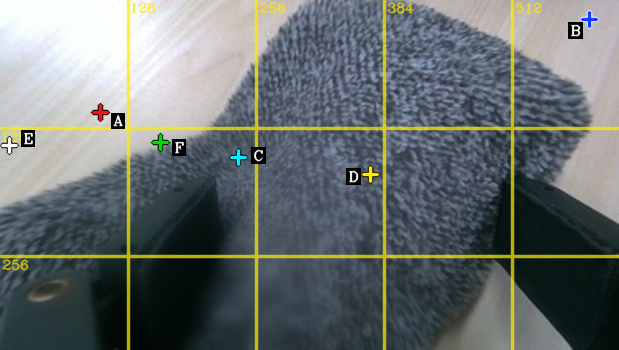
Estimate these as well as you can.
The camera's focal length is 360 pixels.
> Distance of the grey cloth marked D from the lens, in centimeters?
7.9
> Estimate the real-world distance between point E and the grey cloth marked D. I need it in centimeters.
14.6
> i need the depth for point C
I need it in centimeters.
10.3
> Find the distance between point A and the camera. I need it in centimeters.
14.6
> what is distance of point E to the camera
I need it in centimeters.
14.4
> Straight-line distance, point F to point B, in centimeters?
17.6
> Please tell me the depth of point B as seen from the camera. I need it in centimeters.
14.0
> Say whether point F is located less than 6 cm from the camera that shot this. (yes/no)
no
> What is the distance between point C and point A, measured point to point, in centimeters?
7.9
